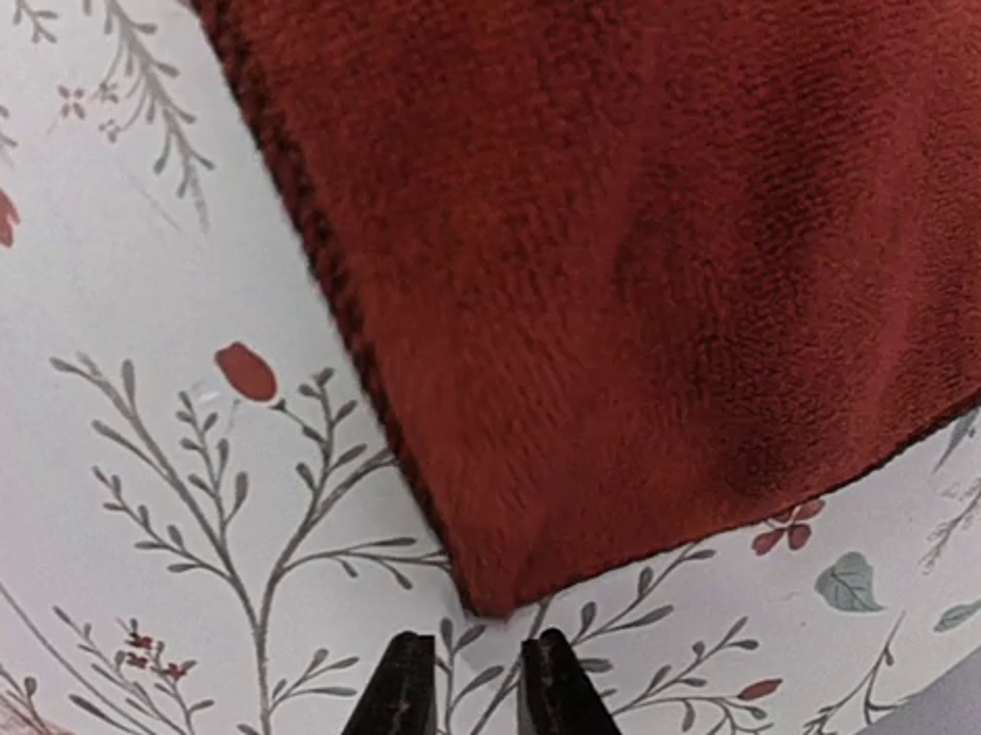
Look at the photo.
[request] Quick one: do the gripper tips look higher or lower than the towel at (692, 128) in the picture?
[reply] lower
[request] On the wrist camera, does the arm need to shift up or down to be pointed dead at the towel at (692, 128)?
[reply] up
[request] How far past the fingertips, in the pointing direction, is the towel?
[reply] 1.5 centimetres
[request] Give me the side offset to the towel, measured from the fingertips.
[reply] right by 2.4 centimetres
